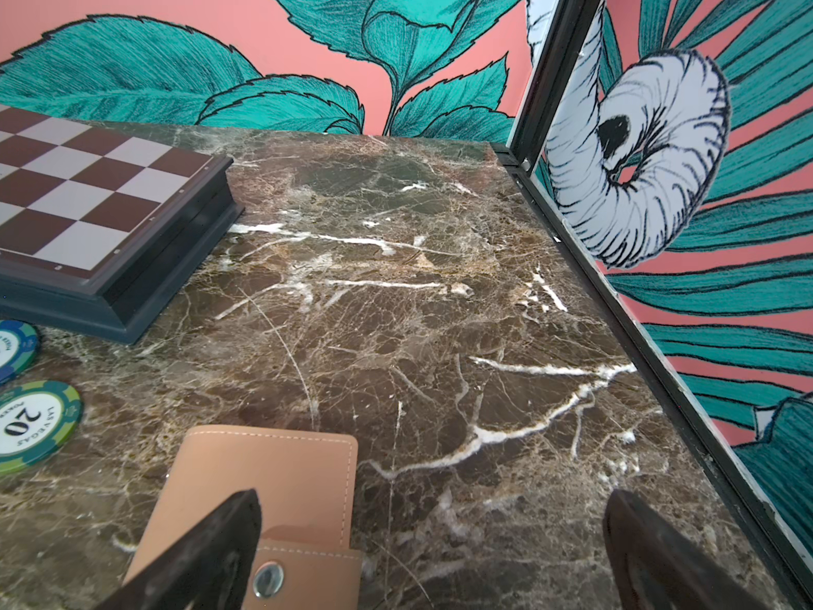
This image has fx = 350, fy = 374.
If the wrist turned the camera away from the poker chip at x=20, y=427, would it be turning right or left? right
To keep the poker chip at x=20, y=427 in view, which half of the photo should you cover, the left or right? right
